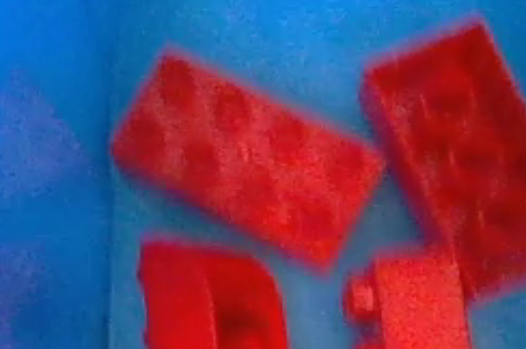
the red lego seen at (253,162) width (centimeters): 3.3
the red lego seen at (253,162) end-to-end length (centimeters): 6.5
